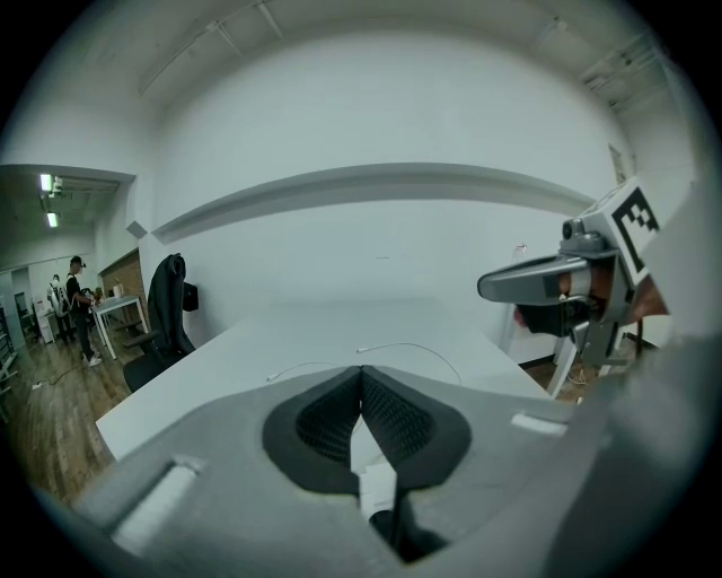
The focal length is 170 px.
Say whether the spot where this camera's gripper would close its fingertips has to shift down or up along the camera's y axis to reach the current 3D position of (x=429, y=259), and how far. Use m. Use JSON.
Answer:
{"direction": "up", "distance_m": 0.223}

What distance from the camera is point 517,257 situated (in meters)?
0.88

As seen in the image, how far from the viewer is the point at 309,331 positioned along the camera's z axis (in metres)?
0.63

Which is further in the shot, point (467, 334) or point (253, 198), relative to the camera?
point (253, 198)

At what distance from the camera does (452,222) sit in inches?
36.01

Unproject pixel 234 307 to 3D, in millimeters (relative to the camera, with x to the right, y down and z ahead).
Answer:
(-1042, 171, 1223)

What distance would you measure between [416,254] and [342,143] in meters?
0.75

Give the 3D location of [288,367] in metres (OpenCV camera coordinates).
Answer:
(-0.192, 0.218, 0.415)

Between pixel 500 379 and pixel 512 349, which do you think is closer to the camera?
pixel 500 379

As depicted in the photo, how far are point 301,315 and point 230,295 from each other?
0.87 metres

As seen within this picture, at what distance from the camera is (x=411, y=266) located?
1.00 metres

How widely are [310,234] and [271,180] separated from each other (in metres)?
0.41

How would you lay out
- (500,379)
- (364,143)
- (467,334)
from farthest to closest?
(364,143) > (467,334) > (500,379)

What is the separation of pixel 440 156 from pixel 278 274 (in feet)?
4.01

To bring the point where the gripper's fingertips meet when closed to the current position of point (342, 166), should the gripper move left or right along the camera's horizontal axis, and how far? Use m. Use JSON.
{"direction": "left", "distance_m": 0.097}

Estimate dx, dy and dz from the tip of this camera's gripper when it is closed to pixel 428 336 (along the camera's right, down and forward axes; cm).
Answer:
(22.2, 11.4, 42.5)

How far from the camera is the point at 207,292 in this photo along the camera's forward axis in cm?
123.7

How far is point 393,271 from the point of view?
3.344 feet

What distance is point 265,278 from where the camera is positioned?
3.702 ft

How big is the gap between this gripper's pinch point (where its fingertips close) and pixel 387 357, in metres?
0.37

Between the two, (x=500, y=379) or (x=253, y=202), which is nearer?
(x=500, y=379)

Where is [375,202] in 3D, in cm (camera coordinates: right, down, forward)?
(9.2, -50.2, 94.6)

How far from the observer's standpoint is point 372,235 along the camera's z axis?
3.245ft

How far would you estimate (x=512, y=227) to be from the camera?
861 mm

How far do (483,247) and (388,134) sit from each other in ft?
2.83

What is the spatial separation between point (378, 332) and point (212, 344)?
63.1 cm

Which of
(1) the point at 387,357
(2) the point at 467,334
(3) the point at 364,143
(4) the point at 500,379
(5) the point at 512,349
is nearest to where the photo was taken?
(4) the point at 500,379
